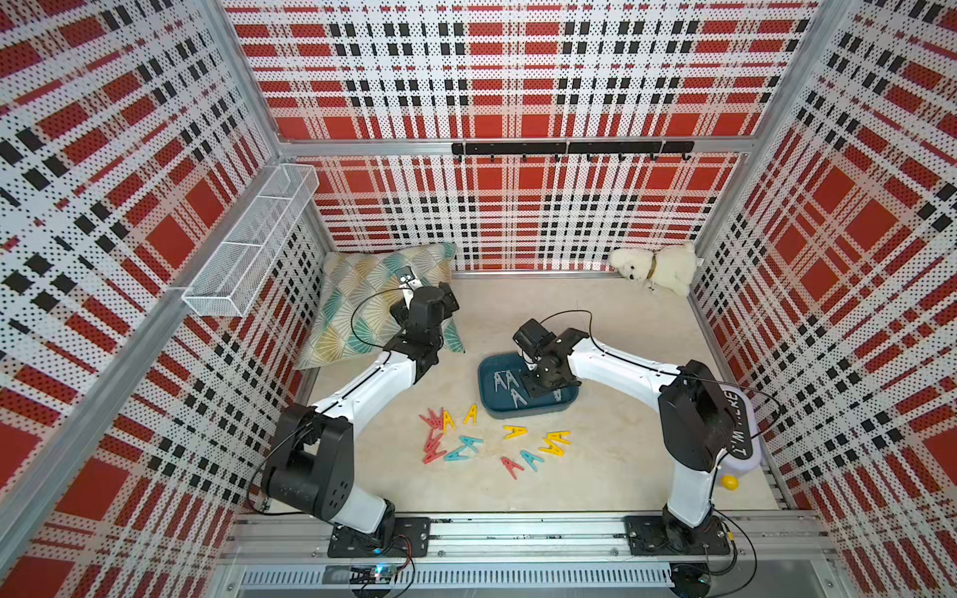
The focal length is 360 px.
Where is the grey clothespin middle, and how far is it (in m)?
(517, 397), 0.944 m
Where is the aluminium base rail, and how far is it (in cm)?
(758, 559), 66.3 cm
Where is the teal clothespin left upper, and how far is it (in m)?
(469, 441), 0.876 m
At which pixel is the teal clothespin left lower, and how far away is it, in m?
(454, 456), 0.853 m
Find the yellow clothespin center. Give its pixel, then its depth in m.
(516, 431), 0.890 m
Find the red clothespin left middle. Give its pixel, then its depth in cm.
(431, 443), 86.9 cm
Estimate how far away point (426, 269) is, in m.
1.04
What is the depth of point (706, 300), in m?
1.18
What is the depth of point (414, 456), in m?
0.86
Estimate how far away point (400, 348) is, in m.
0.64
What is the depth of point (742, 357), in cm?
101.4
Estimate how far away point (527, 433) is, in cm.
89.4
